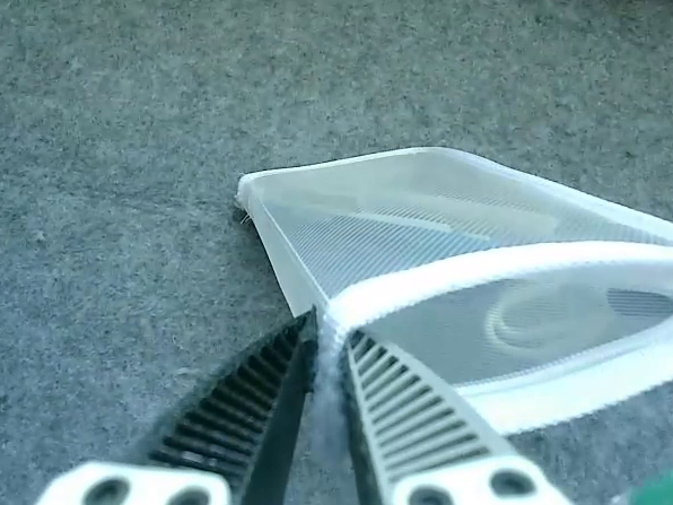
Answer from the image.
How far does the point at (103, 271) lie from the point of view of this shot?
(a) 18.1 centimetres
(b) 10.9 centimetres
(c) 30.1 centimetres
(d) 49.9 centimetres
(c)
Please tell me the depth of the point at (585, 453) as seen from the camera.
(a) 61.5 centimetres
(b) 28.8 centimetres
(b)
How much distance lies between the point at (639, 359) and the point at (103, 271), point to point?
(a) 14.9 centimetres
(b) 27.5 centimetres
(b)
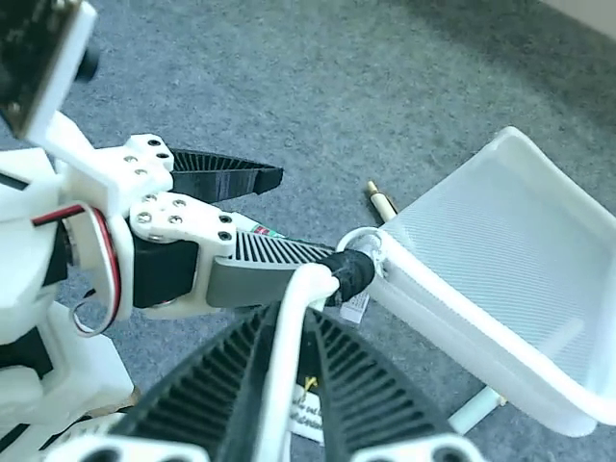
How far does the point at (599, 239) lie from the point of view of this shot?
(a) 45.2 centimetres
(b) 31.4 centimetres
(c) 65.0 centimetres
(b)
Please tell me the depth of the point at (574, 103) as seen from the camera.
(a) 122.7 centimetres
(b) 68.0 centimetres
(c) 37.7 centimetres
(d) 221.3 centimetres
(c)
How much distance lies between the point at (564, 47) and the point at (458, 129), point to point?
(a) 79.7 centimetres
(b) 25.9 centimetres
(c) 45.4 centimetres
(d) 14.7 centimetres
(d)
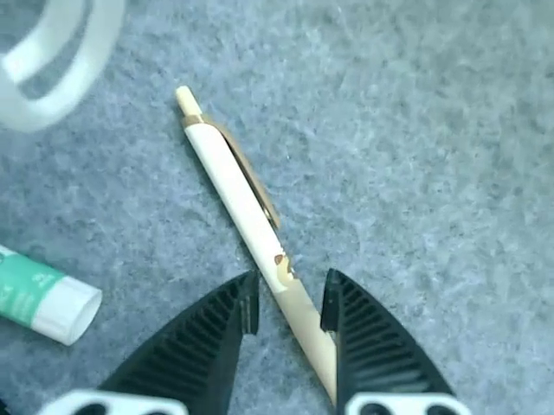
How far does the point at (164, 208) lie from the point of view of this shot?
(a) 22.4 centimetres
(b) 14.2 centimetres
(b)
Please tell me the depth of the point at (361, 130) as seen from the camera.
(a) 14.4 centimetres
(b) 6.6 centimetres
(c) 3.0 centimetres
(a)
How much distance lies between the cream pen at pixel (231, 176) and the point at (25, 100), point to point?
(a) 12.1 centimetres
(b) 7.9 centimetres
(b)
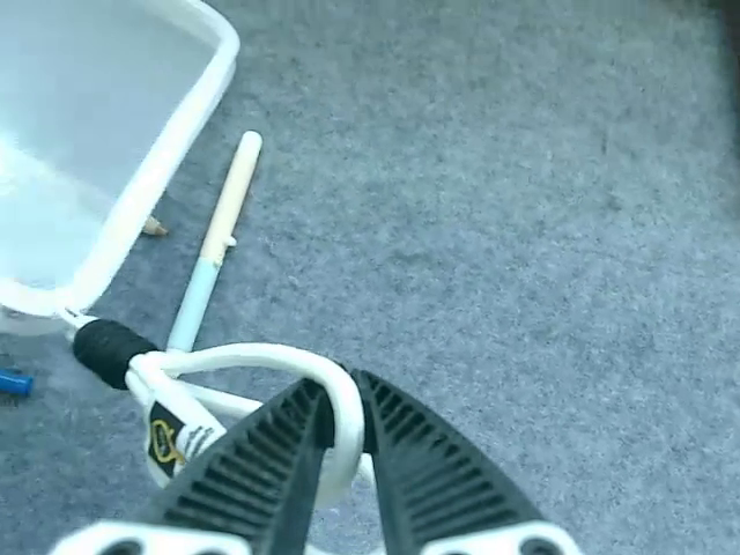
How far does the point at (105, 427) lie from the point of view of this shot?
(a) 12.9 centimetres
(b) 25.5 centimetres
(b)
Please tell me the depth of the point at (687, 142) as seen from the camera.
(a) 19.5 centimetres
(b) 34.7 centimetres
(c) 6.2 centimetres
(d) 11.0 centimetres
(b)
How much distance lies between the point at (409, 474) and the point at (508, 184), point to point?
(a) 25.6 centimetres
(b) 38.9 centimetres
(c) 16.8 centimetres
(a)
